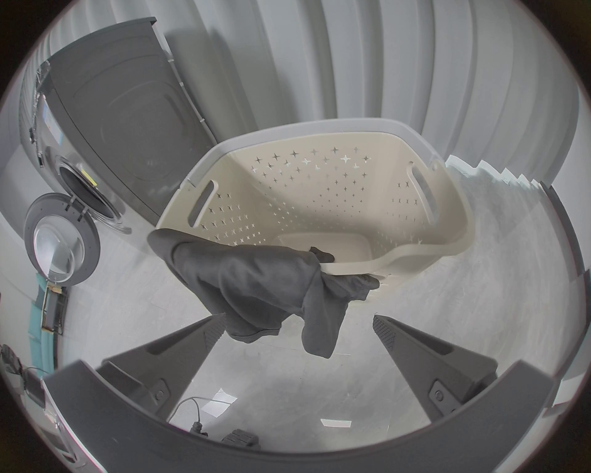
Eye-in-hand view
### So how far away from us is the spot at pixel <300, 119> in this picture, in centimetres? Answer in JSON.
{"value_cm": 58.6}

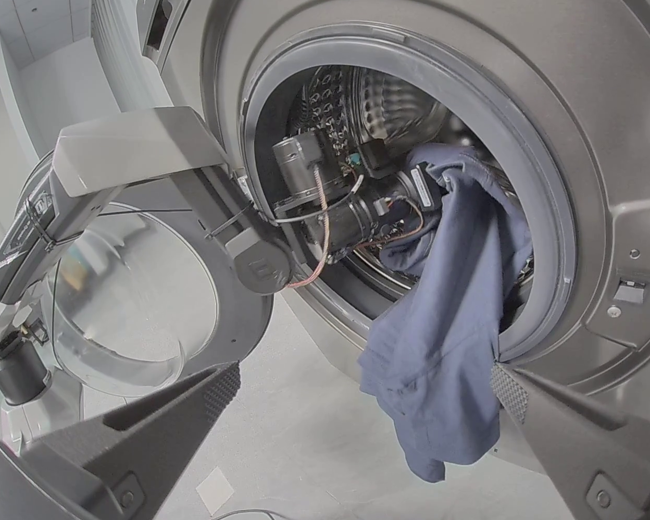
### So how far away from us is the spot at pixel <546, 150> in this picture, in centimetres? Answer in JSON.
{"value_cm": 8.6}

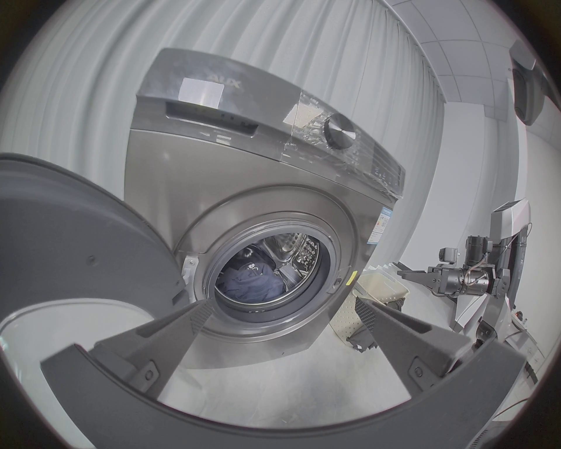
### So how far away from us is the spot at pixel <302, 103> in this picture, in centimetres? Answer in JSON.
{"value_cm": 18.7}

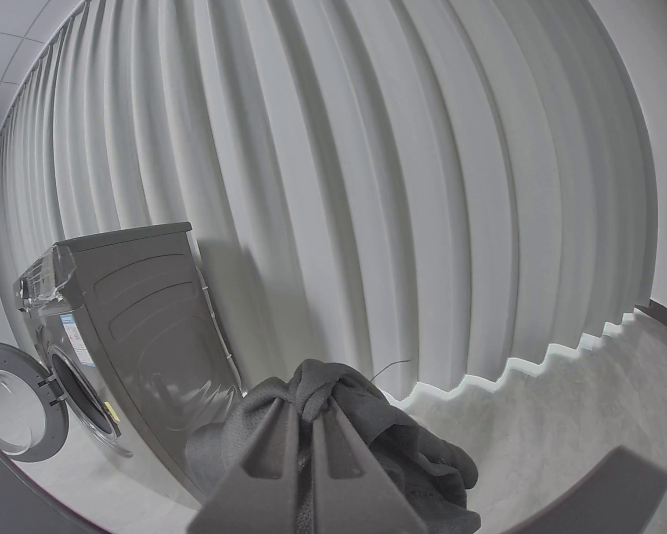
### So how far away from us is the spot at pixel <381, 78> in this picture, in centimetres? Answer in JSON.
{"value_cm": 61.6}

